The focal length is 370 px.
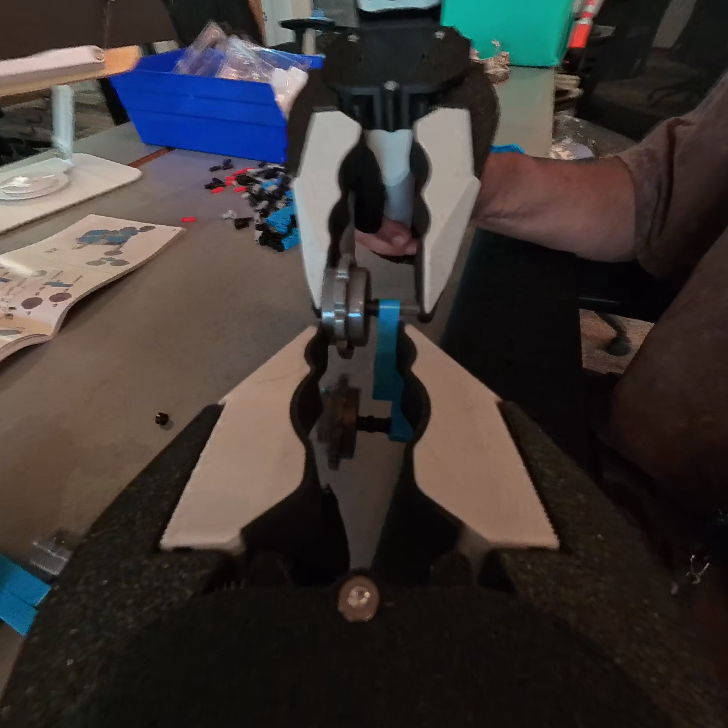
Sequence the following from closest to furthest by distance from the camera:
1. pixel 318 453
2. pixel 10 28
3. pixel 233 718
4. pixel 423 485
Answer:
pixel 233 718 < pixel 423 485 < pixel 318 453 < pixel 10 28

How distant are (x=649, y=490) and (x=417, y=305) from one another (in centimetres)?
23.7

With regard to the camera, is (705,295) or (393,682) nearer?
(393,682)

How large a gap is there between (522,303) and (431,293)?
0.192 metres

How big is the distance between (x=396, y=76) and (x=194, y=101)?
0.498 metres

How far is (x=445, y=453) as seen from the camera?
0.079 m

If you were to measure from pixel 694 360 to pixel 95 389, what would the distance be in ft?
1.347

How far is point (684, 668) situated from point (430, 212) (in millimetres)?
142

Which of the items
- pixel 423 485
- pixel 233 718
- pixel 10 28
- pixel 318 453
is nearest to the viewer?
pixel 233 718

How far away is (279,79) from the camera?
53.8 centimetres

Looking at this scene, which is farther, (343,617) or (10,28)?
(10,28)

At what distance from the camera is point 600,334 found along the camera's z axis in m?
1.359

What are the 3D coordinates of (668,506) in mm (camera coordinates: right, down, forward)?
(199, 93, 242)

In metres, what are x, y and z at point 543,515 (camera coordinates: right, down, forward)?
(0.032, 0.027, 0.067)

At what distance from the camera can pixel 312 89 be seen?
0.179 meters

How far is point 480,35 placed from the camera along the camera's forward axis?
1115mm

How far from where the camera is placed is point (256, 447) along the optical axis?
0.081 m

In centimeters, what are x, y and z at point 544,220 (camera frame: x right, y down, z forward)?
(15.7, -12.6, 32.0)

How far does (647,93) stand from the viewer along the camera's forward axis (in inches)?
42.19

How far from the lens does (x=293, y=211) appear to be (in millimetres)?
431

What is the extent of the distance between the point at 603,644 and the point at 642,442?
27.0 cm

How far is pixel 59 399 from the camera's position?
0.256m
